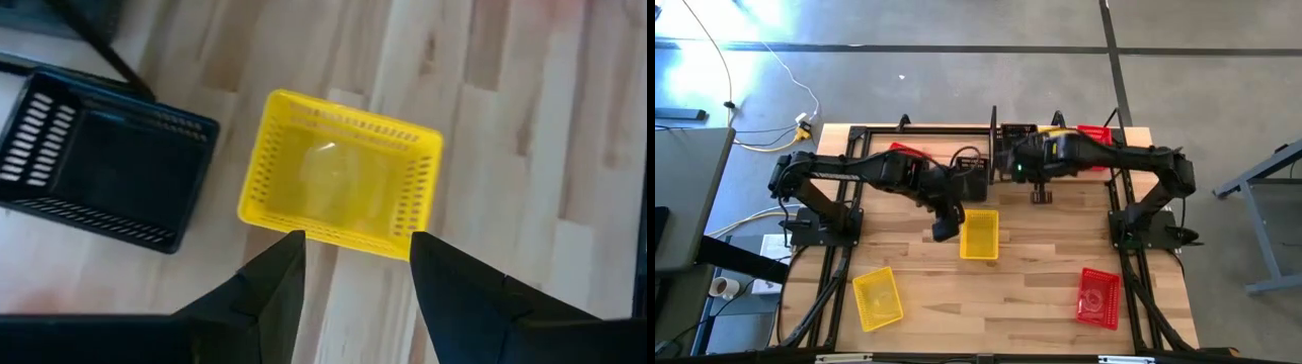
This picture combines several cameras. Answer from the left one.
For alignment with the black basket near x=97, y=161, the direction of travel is left.
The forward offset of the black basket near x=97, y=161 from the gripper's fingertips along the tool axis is 0.209 meters.
